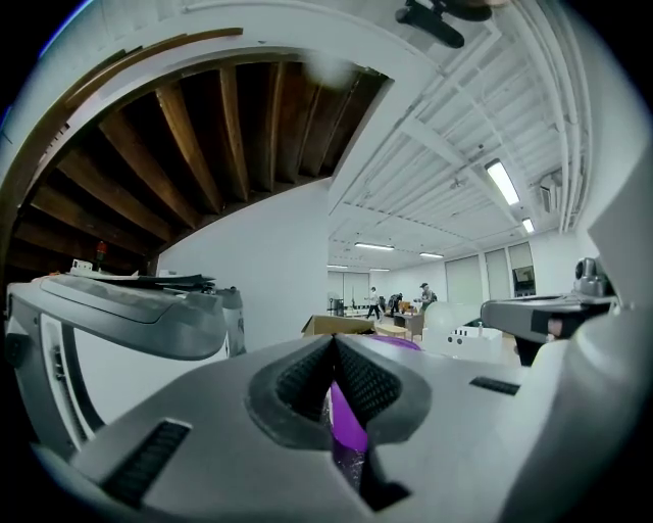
Query: Who's closer to the camera, the spot at (251,340) or the spot at (379,192)?
a. the spot at (379,192)
b. the spot at (251,340)
Result: b.
Query: depth from camera for the spot at (366,195)
a. 4.73 metres
b. 2.33 metres
Result: b.
Query: which is deeper the spot at (199,212) or the spot at (401,220)
a. the spot at (401,220)
b. the spot at (199,212)
Result: a.
